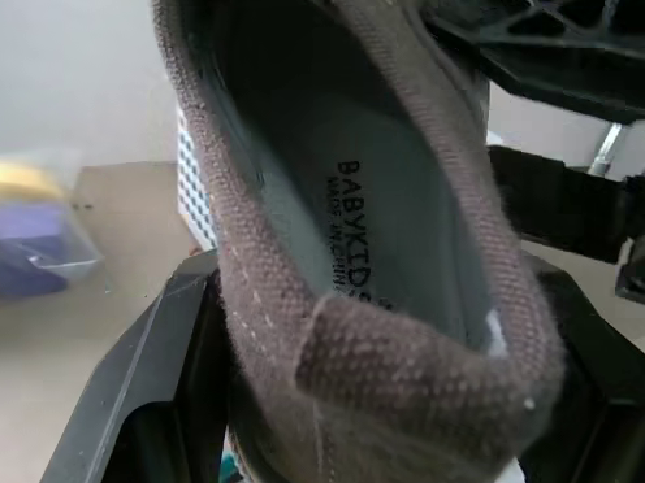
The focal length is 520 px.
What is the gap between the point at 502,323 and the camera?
62mm

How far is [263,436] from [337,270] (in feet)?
0.125

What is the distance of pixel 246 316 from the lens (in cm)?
6.3

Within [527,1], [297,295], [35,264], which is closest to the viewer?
[297,295]

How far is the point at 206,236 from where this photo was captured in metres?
0.443

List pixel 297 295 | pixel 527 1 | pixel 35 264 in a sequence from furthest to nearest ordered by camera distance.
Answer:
pixel 35 264 > pixel 527 1 > pixel 297 295

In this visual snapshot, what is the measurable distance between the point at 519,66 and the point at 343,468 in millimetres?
75

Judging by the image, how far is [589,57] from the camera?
8.6 centimetres

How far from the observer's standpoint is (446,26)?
0.328 ft

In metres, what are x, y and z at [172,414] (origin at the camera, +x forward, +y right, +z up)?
(0.061, -0.018, -0.021)

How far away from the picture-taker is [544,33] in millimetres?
89

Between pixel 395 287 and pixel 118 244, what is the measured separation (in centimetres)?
39.6

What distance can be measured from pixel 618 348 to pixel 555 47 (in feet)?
0.167

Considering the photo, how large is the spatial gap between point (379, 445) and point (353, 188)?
0.060m

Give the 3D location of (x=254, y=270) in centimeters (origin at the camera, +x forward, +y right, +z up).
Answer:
(5.9, -0.8, -0.3)

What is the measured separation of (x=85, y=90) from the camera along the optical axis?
0.419 meters

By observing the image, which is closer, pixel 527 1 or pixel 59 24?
pixel 527 1

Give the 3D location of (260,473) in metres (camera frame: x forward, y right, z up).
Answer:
(0.076, -0.009, -0.035)

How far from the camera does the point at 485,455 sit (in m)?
0.057

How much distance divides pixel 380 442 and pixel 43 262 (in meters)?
0.369

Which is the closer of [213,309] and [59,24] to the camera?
[213,309]

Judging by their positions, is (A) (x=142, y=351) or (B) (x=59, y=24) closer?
(A) (x=142, y=351)

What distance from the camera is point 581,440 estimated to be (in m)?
0.066
